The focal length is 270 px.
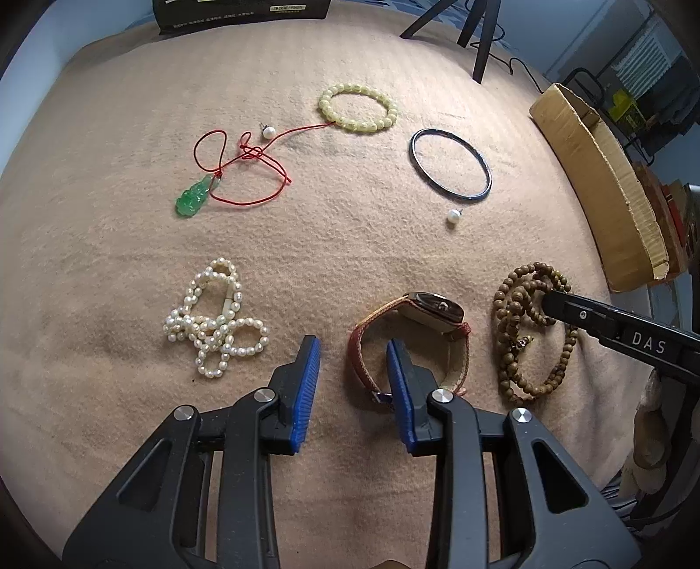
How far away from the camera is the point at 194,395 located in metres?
0.103

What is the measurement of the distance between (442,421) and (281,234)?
0.112 m

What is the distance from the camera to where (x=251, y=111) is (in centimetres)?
15.7

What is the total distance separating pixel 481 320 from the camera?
0.144 metres

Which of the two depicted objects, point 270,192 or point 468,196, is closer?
point 270,192

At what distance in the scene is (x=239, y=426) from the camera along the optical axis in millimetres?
62

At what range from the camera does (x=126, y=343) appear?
10.1 centimetres

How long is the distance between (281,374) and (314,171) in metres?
0.114

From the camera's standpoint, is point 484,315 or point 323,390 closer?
point 323,390

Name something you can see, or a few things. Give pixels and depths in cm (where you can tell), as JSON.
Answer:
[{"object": "loose pearl stud", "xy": [454, 216], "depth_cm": 15.6}, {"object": "red-strap watch", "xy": [411, 337]}]

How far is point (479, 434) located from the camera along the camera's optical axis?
2.26 inches

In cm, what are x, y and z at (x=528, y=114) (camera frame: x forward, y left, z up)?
(25.1, -23.6, 21.5)

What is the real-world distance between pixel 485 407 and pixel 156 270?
7.78 inches

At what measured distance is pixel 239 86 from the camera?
16.4 cm

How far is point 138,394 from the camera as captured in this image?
96 mm

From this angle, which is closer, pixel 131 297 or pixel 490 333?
pixel 131 297

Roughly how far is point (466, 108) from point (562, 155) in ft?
0.438

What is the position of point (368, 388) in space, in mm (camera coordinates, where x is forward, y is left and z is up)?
(115, -8, -51)
